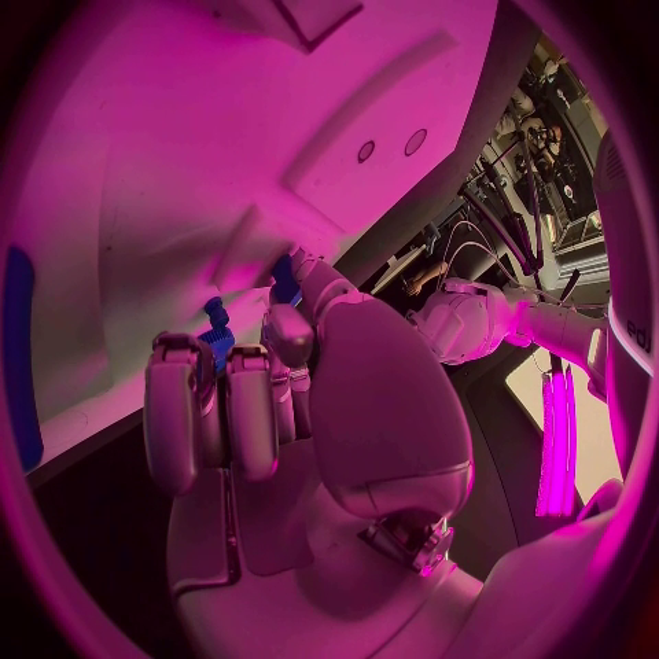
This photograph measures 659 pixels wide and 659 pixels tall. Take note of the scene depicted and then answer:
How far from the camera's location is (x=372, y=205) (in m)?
0.156

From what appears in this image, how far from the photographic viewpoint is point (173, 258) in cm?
6.7

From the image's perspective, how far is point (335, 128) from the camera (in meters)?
0.066

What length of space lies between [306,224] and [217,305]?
0.255 feet

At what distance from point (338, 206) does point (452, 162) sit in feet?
0.821

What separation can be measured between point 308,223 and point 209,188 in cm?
7.3

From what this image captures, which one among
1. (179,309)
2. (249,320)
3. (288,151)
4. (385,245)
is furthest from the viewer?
(385,245)

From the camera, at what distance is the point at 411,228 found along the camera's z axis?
386 mm

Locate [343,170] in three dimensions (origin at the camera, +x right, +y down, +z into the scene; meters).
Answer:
(0.011, -0.073, 0.091)

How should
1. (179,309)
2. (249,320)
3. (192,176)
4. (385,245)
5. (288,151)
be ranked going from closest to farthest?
(192,176), (288,151), (179,309), (249,320), (385,245)

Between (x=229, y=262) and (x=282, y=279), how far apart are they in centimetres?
3.8

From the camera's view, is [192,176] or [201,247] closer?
[192,176]

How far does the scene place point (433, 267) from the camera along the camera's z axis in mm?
1497

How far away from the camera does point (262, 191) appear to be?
3.06 inches

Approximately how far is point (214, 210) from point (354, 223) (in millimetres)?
128

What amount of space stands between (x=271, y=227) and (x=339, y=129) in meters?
0.054

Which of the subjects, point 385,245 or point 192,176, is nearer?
point 192,176

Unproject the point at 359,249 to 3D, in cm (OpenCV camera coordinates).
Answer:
(5.2, -9.5, 26.2)

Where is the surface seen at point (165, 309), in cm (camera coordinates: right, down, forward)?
(-9.3, -0.9, 8.5)

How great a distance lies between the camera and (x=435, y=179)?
221 millimetres

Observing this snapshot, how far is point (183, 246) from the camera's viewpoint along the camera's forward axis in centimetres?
6.7

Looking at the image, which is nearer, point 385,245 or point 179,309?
point 179,309

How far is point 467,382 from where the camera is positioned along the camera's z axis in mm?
2108
